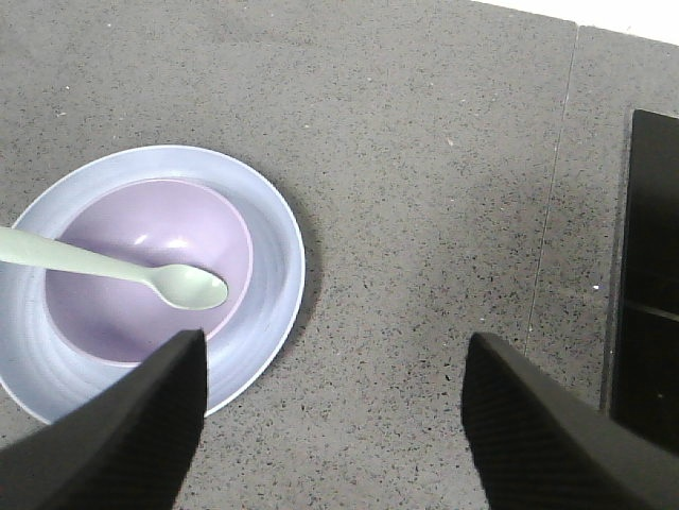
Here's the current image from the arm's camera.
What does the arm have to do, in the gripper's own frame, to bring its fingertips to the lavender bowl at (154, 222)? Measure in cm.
You'd move 14 centimetres left, 6 centimetres down and 28 centimetres forward.
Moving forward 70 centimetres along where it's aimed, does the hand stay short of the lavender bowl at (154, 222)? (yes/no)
No
